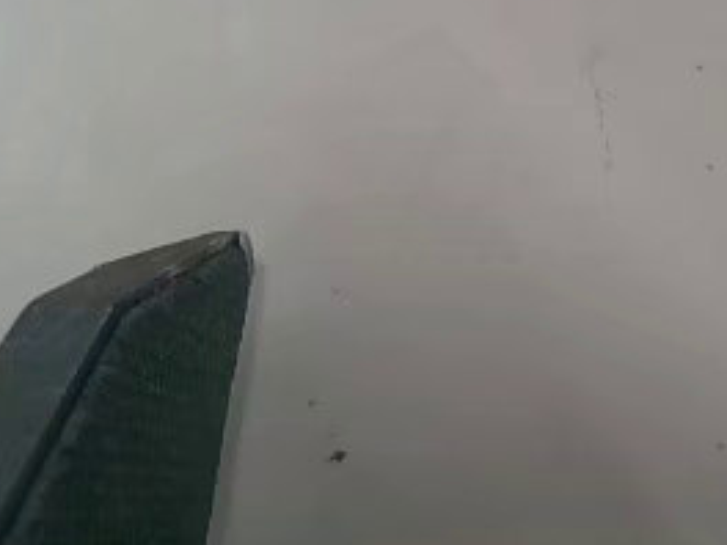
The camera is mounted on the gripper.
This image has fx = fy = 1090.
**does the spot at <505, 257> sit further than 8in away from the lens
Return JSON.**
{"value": false}

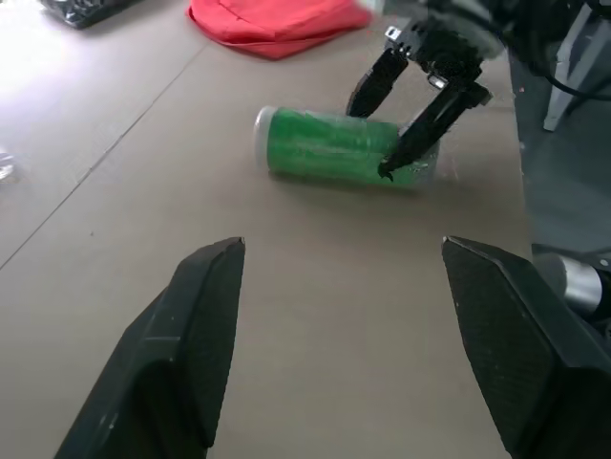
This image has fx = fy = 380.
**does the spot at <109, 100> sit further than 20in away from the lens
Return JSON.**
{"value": false}

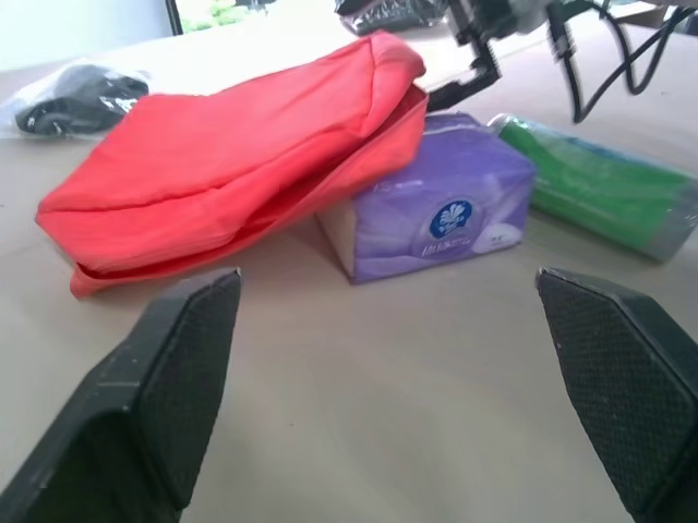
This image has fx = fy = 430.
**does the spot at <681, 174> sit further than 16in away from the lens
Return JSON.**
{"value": false}

